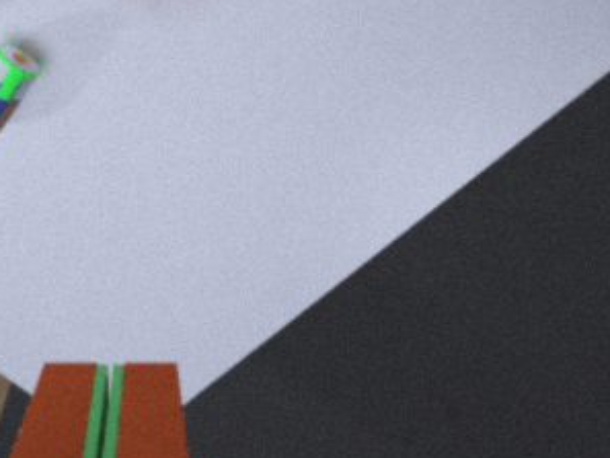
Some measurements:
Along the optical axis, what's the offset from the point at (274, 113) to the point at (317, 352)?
around 43.3 inches
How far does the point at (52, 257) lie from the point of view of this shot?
around 18.1 inches
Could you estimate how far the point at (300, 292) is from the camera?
around 20.6 inches
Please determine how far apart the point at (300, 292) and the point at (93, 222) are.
around 7.1 inches
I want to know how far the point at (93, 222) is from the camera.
around 17.8 inches
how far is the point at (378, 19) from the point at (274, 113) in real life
around 3.8 inches
